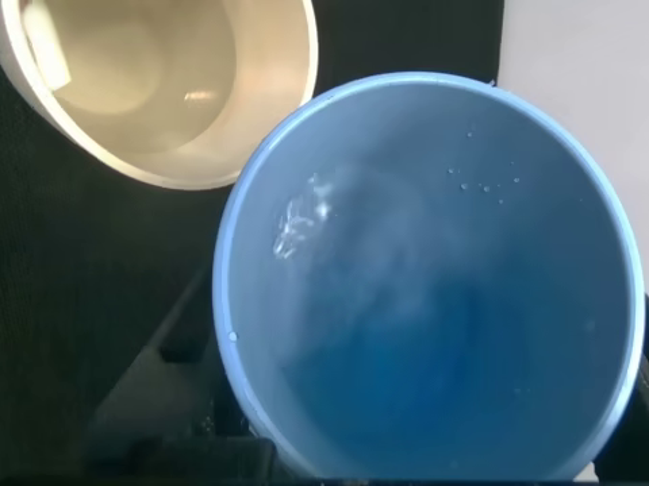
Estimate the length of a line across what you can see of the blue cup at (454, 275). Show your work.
Real size ≈ 7.1 cm
Edge pixels: (214, 273), (641, 278)
Size in pixels = √((641 − 214)² + (278 − 273)²) = 427 px
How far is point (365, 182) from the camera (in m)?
0.106
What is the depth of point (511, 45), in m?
0.406
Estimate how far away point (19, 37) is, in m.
0.090
